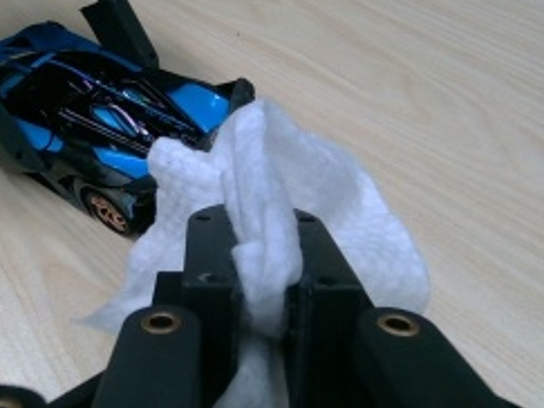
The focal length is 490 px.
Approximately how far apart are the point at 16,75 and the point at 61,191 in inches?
1.97

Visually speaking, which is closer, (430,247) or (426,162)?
(430,247)

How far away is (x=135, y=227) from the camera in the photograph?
17.1 centimetres

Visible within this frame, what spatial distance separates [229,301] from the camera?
0.244 ft

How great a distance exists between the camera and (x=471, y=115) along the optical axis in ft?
0.753

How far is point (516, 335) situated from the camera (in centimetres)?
16.4

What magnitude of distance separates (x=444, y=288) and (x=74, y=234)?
5.18 inches

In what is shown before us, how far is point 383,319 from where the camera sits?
0.073 meters

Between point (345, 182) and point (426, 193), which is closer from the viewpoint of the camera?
point (345, 182)

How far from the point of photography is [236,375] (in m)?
0.080

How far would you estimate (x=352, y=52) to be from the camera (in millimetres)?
255

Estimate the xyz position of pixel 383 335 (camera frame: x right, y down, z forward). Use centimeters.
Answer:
(1.5, 1.8, 6.9)

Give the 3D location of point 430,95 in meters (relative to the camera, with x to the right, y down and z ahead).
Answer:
(0.072, -0.050, 0.237)

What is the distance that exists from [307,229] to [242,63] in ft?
0.547

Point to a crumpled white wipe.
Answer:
[287, 196]

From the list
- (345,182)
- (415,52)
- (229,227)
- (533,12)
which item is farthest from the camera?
(533,12)

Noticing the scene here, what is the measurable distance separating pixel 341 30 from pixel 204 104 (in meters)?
0.116

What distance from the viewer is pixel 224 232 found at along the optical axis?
0.093 meters
